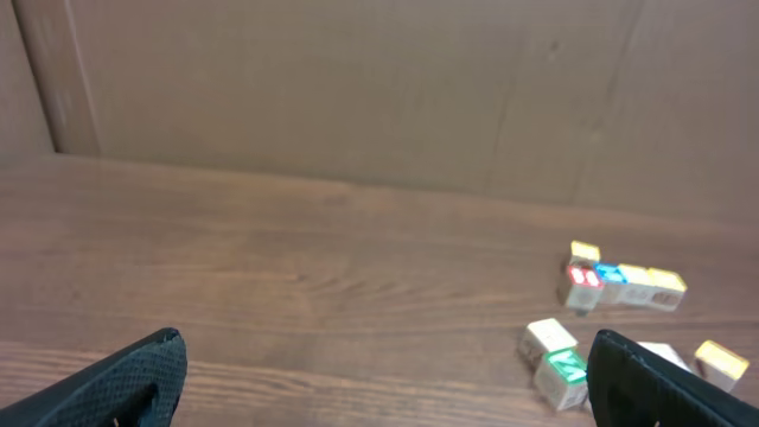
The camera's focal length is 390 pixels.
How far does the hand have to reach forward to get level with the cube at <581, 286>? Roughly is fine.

251 mm along the approach axis.

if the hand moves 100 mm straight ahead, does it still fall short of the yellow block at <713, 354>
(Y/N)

Y

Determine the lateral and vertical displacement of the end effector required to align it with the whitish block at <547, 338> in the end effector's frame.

Shift 140 mm right and 163 mm down.

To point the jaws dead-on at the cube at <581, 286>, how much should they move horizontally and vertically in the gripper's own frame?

You'd move 206 mm right and 167 mm down.

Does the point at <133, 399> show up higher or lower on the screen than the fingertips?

In the photo, the point at <133, 399> appears lower than the fingertips.

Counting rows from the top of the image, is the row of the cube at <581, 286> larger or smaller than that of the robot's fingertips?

The row number is smaller for the cube at <581, 286>.

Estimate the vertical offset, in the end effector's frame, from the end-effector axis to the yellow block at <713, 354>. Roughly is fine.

Go 175 mm down.

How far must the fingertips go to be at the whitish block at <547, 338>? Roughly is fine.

It's 276 mm.

